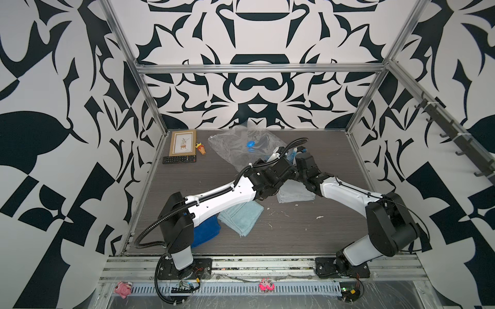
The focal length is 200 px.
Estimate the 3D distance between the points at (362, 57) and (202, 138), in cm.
93.3
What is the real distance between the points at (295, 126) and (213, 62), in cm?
63.2
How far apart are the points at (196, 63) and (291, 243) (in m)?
0.92
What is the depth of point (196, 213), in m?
0.45
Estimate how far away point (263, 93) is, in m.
1.07
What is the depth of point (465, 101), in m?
0.61
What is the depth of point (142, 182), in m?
1.03
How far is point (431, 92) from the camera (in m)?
0.72
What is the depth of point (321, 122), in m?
1.24
